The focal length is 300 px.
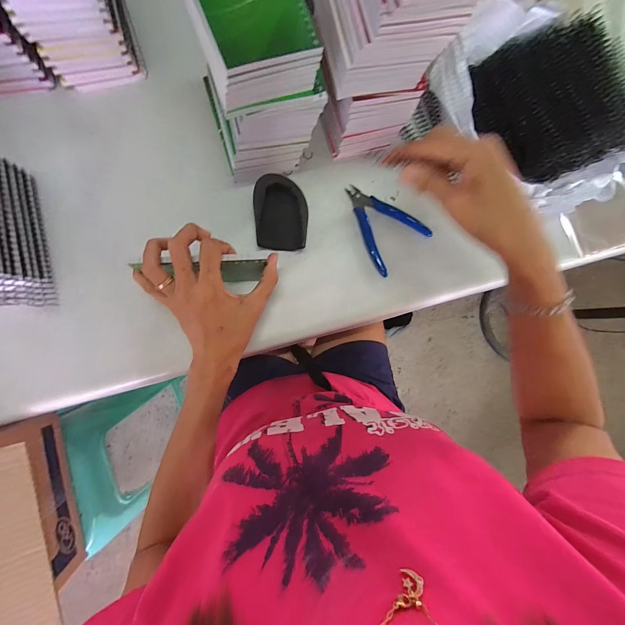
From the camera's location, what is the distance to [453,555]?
175 mm

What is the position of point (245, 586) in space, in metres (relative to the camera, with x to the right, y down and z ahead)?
(-0.038, 0.158, 0.173)

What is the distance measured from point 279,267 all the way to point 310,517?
0.880 feet

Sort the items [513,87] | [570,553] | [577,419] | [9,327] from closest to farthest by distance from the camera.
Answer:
[570,553], [577,419], [9,327], [513,87]

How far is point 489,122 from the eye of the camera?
39.1cm

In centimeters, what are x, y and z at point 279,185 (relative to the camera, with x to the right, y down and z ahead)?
(-3.8, -14.9, 35.3)

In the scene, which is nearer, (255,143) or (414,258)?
(255,143)

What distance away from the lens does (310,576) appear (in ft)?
0.564

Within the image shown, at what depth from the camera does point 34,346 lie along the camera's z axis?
0.337 metres

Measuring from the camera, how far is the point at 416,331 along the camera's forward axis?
47.33 inches

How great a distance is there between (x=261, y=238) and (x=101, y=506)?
23.78 inches

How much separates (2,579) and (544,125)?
78.6 cm

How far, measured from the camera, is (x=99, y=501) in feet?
1.867

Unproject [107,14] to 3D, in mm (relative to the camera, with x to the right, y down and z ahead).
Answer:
(-207, -301, 304)

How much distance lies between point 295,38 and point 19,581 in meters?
0.577

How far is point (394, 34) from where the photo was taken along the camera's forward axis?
23.4cm

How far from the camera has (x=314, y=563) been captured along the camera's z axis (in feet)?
0.582

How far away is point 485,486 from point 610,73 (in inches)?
18.37

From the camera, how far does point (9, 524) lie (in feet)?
1.019

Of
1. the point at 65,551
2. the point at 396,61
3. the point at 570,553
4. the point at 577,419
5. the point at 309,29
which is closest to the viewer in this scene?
the point at 570,553

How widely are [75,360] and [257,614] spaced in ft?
1.059

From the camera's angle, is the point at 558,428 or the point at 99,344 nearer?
the point at 558,428

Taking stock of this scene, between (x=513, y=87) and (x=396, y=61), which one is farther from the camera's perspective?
(x=513, y=87)
